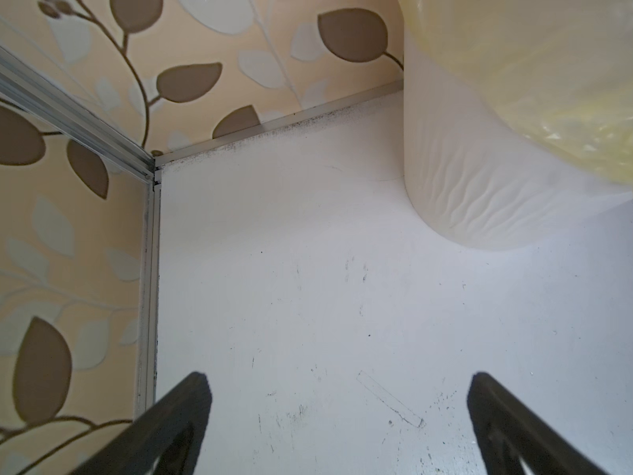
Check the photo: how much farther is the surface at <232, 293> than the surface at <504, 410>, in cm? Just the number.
32.6
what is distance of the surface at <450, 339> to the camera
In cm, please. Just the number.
30.6
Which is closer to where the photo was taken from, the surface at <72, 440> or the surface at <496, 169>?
surface at <496, 169>
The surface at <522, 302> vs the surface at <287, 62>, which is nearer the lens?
surface at <522, 302>
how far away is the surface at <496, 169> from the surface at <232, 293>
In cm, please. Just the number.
35.4
